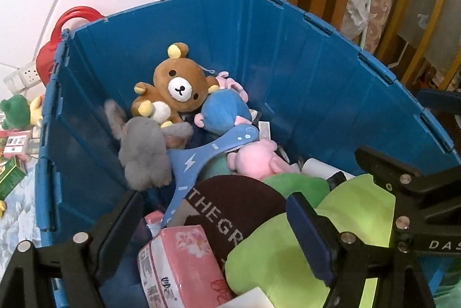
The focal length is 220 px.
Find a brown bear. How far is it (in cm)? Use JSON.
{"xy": [178, 87], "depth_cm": 38.2}
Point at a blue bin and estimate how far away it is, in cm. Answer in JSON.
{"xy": [284, 45], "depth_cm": 35.2}
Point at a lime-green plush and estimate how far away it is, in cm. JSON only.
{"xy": [357, 211], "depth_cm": 13.5}
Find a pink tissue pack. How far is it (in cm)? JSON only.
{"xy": [178, 264], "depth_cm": 15.5}
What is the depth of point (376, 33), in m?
0.737
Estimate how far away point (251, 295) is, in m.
0.107
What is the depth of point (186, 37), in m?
0.418
